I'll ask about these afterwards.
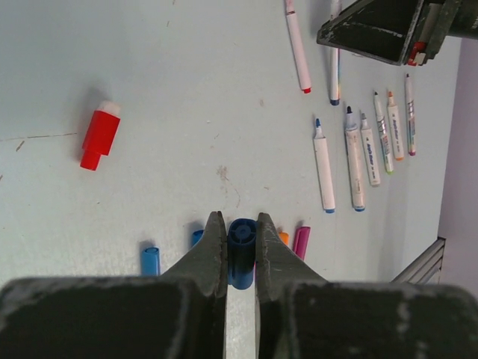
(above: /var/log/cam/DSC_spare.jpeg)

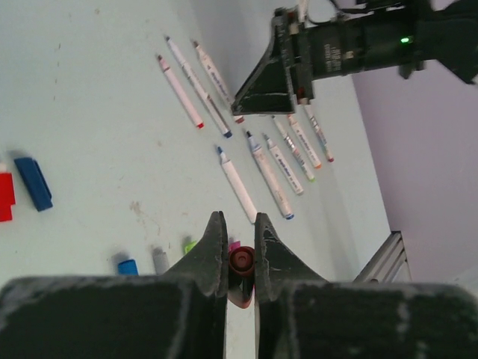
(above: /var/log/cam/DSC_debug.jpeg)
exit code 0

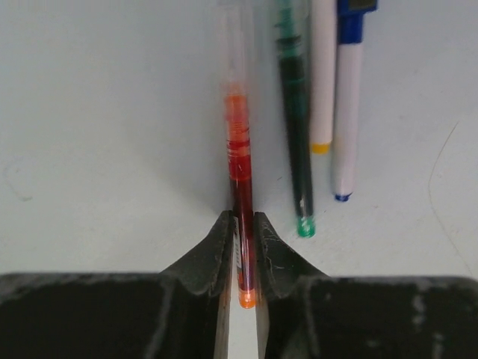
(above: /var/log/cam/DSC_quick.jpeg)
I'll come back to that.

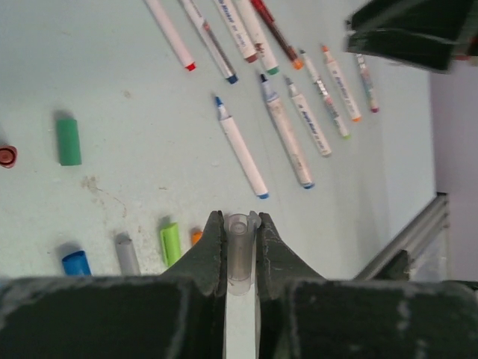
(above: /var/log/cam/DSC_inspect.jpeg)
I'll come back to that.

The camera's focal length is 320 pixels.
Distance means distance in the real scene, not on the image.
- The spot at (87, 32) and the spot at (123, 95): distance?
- 4.6 centimetres
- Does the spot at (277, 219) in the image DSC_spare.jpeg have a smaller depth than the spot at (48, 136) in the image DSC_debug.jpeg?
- nope
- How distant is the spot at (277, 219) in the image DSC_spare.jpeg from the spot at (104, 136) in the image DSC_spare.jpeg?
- 18.9 centimetres
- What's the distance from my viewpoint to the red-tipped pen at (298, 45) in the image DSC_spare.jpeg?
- 28.8 centimetres
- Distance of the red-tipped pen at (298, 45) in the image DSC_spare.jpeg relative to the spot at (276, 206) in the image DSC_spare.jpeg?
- 15.1 centimetres
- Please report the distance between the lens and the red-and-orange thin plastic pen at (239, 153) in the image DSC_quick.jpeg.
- 13.0 centimetres
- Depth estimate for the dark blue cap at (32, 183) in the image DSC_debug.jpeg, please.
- 23.9 centimetres
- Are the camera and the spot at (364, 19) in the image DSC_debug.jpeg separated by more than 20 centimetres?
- yep
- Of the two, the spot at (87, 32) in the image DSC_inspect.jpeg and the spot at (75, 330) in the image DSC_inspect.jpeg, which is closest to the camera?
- the spot at (75, 330) in the image DSC_inspect.jpeg
